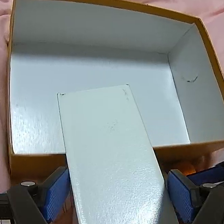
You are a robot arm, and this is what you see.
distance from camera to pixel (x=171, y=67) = 0.435 metres.
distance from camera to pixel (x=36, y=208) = 0.082 metres.
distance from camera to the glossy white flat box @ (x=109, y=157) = 0.147 metres.
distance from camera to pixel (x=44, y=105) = 0.336 metres.
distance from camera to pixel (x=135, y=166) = 0.145 metres.
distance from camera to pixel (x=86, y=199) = 0.131 metres.
